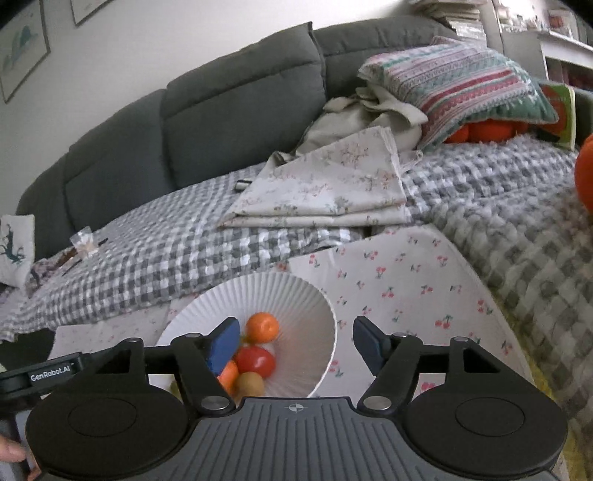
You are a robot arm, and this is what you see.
Tell me if the red tomato at (255, 360) is nearer to the camera than 30 cm. Write 1 for yes and 0 for no.
1
Need to know if the striped pillow at (463, 84) is further from the camera than the brownish fruit at (251, 383). Write 1 for yes and 0 for no.
1
Estimate the distance from the camera to the white ribbed bowl at (296, 299). I need it in centimetres.
30.6
